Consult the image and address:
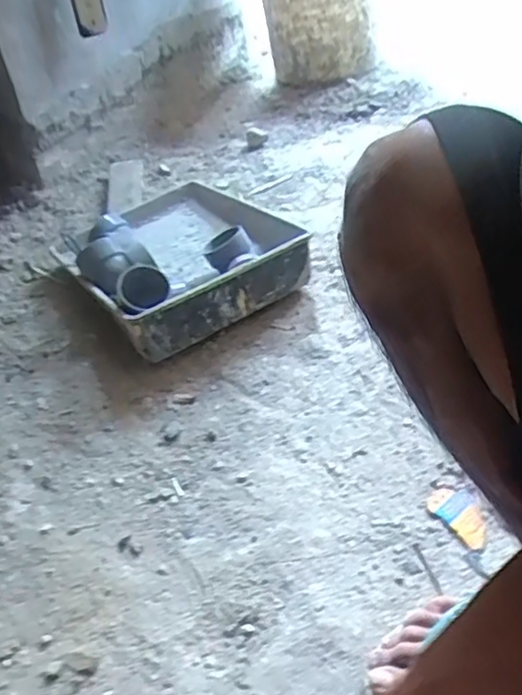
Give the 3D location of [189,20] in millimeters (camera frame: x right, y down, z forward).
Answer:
(-173, -790, 1512)

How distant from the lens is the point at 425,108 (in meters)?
1.366

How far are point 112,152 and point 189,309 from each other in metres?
0.651

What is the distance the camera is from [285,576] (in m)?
0.596

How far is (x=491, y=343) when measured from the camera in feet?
0.999

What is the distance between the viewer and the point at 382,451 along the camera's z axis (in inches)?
27.39

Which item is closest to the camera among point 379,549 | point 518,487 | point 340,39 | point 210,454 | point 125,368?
point 518,487

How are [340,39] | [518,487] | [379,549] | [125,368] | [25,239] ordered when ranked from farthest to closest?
[340,39] → [25,239] → [125,368] → [379,549] → [518,487]

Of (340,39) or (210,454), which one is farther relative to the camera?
(340,39)

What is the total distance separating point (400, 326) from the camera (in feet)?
1.164

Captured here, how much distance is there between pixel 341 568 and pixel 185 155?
0.955 m

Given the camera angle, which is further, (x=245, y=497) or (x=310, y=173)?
(x=310, y=173)

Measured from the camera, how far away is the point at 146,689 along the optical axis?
0.533 meters

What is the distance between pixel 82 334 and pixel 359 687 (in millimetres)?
552

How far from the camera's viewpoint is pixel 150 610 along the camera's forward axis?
1.920 ft

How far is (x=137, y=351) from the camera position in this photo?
30.68 inches

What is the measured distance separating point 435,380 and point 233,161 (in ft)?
3.203

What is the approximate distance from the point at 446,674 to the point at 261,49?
71.57 inches

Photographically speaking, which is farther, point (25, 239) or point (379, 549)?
point (25, 239)

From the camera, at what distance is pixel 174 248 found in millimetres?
962

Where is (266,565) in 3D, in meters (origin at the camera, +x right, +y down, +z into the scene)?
(0.005, 0.201, 0.607)

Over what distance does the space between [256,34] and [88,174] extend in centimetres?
89.5

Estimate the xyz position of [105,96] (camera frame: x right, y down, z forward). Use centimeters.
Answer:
(-31.7, -51.0, 127.8)
